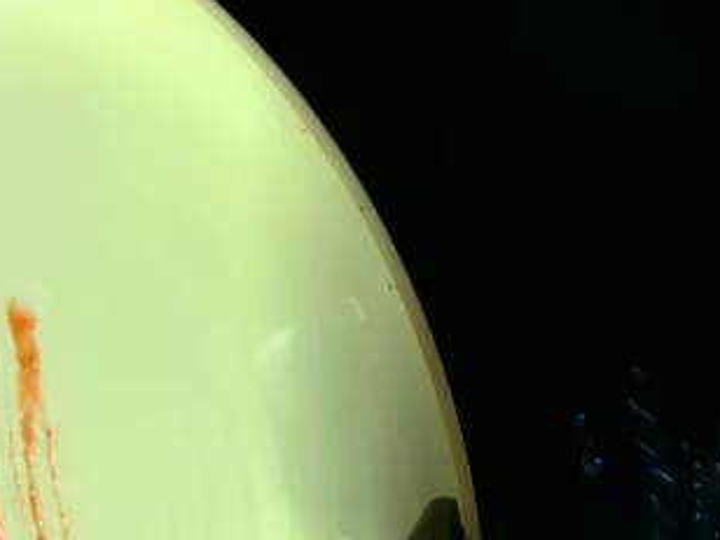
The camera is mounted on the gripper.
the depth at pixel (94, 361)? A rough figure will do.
0.14 m
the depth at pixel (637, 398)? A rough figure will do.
0.12 m
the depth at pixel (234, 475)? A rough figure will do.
0.13 m
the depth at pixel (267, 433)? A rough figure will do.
0.13 m
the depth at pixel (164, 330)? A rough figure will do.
0.14 m
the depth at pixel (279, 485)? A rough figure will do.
0.13 m
